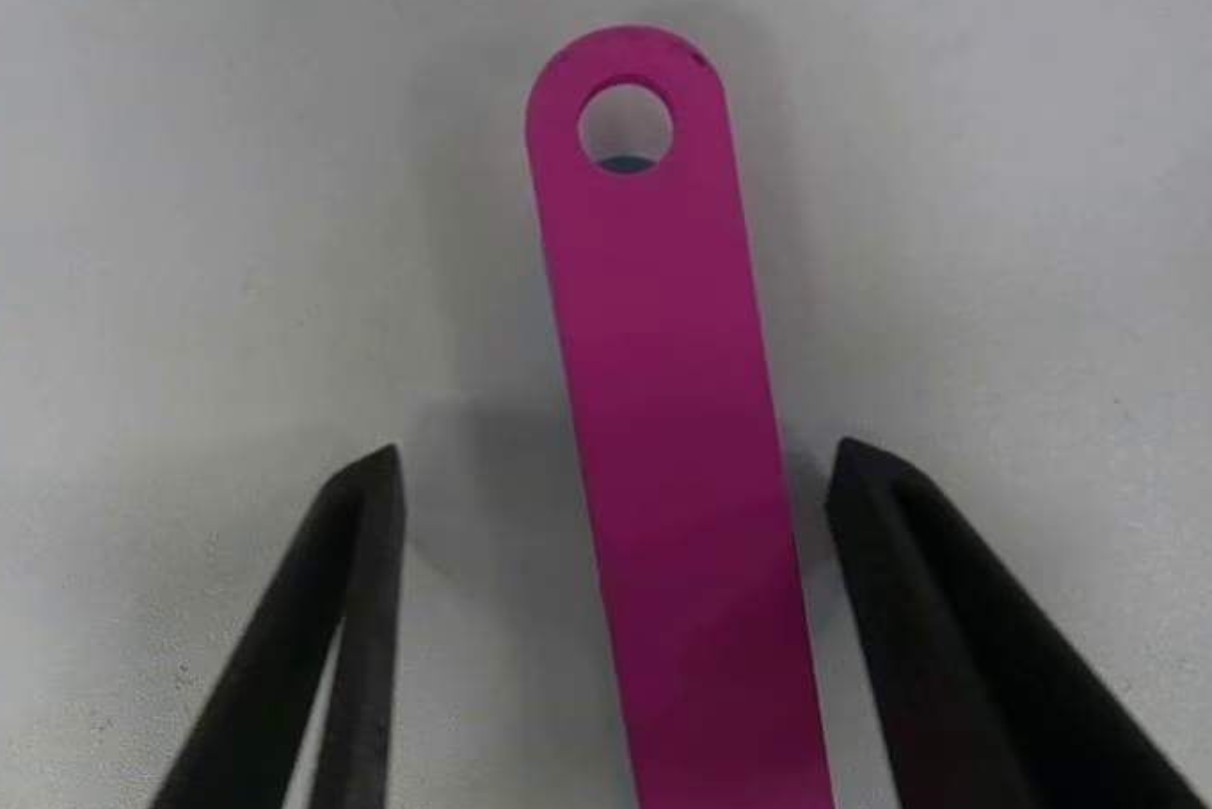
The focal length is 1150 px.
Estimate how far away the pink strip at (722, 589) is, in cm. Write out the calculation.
True span ≈ 1.8 cm
Endpoints: (607, 608), (799, 578)
Span in the image = √((799 − 607)² + (608 − 578)²) = 194 px
Distance = focal length × true span ÷ span in the image = 1150 × 1.8 ÷ 194 = 10.7 cm
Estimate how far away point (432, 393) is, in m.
0.12
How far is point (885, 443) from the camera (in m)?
0.12
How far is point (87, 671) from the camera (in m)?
0.13
